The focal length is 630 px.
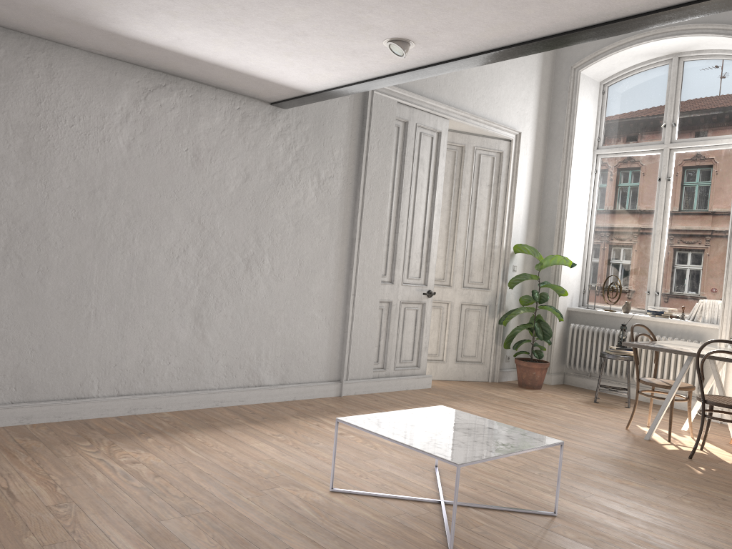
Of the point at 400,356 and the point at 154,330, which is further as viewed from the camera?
the point at 400,356

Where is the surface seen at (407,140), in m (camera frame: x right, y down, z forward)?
(0.40, -1.37, 6.22)

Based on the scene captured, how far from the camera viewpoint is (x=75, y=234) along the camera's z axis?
4227 mm

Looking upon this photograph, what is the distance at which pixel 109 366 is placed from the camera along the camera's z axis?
4.44 metres

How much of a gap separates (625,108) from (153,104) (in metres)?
5.62

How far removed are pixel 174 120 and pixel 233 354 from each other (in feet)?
6.08

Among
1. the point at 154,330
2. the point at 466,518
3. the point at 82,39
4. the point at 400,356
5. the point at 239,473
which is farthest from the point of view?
the point at 400,356

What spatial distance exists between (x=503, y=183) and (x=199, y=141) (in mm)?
3828

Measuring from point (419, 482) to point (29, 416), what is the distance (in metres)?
2.54

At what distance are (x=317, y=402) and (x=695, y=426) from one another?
11.6 ft

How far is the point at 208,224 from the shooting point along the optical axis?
4.87 meters

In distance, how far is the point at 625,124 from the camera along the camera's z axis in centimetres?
759

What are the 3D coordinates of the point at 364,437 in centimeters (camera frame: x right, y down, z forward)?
(-1, 112, 451)

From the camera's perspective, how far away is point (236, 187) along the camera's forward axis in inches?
197

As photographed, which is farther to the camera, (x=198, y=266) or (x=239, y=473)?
(x=198, y=266)

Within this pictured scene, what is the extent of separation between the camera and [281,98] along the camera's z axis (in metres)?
4.95

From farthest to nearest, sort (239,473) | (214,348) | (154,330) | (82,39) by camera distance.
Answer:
(214,348), (154,330), (82,39), (239,473)

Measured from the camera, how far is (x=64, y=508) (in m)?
2.86

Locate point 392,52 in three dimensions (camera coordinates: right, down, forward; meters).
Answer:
(0.15, -1.28, 3.57)

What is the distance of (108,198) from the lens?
4351 mm

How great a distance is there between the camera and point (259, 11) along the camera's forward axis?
325 centimetres

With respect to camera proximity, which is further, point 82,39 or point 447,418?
point 82,39

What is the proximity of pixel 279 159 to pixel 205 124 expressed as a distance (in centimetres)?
70
